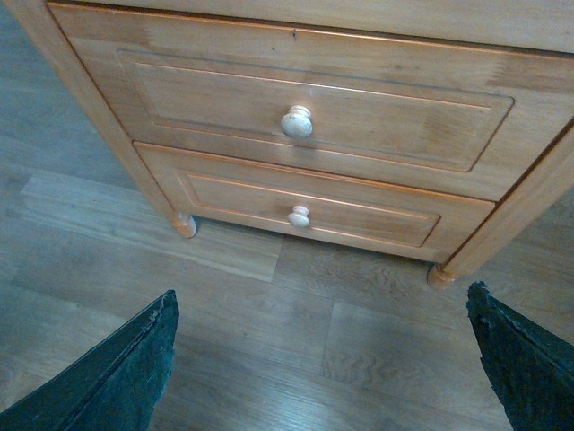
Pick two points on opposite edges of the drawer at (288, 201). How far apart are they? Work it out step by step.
Physical size ~ 37.3 cm
Edge pixels: (155, 178), (471, 233)
Apparent size = sqrt((471 - 155)**2 + (233 - 178)**2) = 321 px
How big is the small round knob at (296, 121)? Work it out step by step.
Physical size ~ 2.6 cm
Edge pixels: (296, 105), (296, 138)
Apparent size = 138 - 105 = 33 px
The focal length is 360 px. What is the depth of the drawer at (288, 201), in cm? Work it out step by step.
Depth = focal length * physical size / apparent size = 360 * 37.3 / 321 = 41.8 cm
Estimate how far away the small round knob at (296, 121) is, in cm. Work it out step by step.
Depth = focal length * physical size / apparent size = 360 * 2.6 / 33 = 28.4 cm
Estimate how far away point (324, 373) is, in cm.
49.7
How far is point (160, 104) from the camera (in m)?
0.32
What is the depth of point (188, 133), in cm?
34.8
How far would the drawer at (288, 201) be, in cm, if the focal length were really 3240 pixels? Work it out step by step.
Depth = focal length * physical size / apparent size = 3240 * 37.3 / 321 = 376.5 cm
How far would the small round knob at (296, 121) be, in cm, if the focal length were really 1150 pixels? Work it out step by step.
Depth = focal length * physical size / apparent size = 1150 * 2.6 / 33 = 90.6 cm
